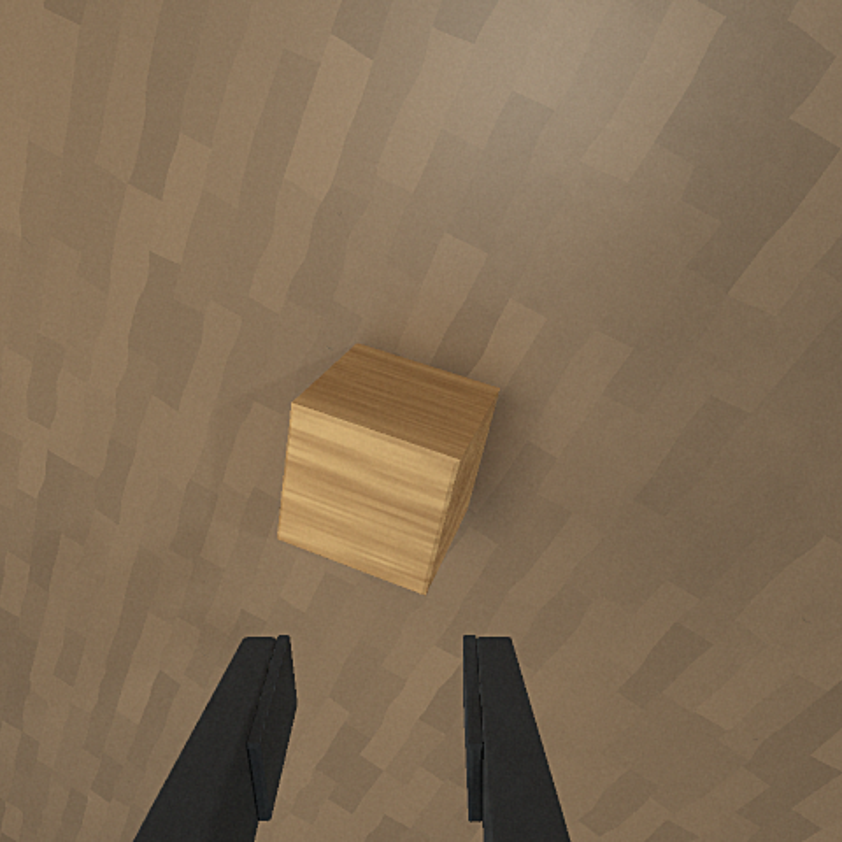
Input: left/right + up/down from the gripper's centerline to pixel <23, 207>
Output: left by 12.0 centimeters, then up by 4.9 centimeters
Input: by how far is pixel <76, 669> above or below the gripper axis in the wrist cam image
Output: down by 15.6 centimeters
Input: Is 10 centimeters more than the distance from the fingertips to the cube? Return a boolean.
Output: true
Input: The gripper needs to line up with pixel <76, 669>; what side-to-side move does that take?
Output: left by 15.1 centimeters
